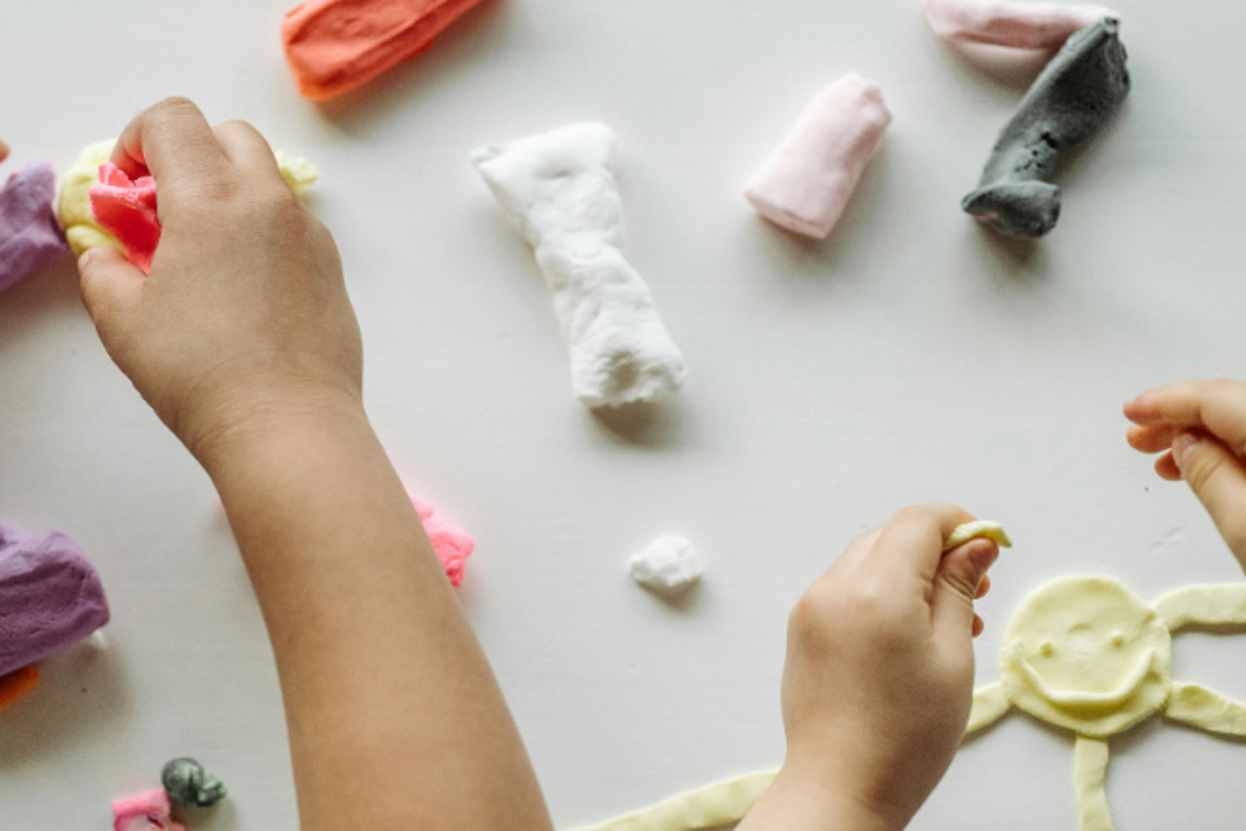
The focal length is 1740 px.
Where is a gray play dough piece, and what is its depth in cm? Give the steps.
Location: (1049, 131)
Edge pixels: (992, 226), (1114, 20)
Size in pixels = √((1114 - 992)² + (226 - 20)²) = 239 px
Real size ≈ 6.1 cm
Distance = focal length × real size / size in pixels = 1740 × 6.1 / 239 = 44.4 cm
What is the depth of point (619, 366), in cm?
43.5
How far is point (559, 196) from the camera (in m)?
0.44
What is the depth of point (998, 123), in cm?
45.4
